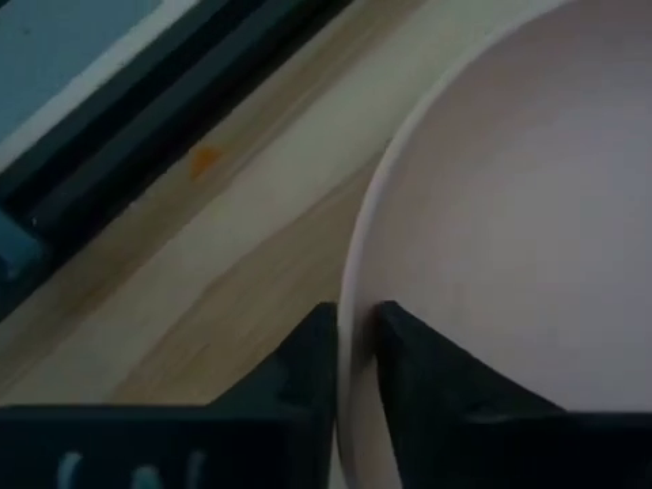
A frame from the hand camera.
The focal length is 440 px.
The real-world distance between the surface at (629, 330) and the surface at (630, 222) is approximately 2.9 centimetres.
From where the picture was taken, the surface at (246, 131) is about 13.1 centimetres away.
Measured from the camera, the surface at (630, 222) is 11.8 centimetres away.
The surface at (428, 395) lies at roughly 6.8 centimetres from the camera.
The actual distance between the surface at (246, 131) and the surface at (139, 300) is close to 5.8 centimetres.
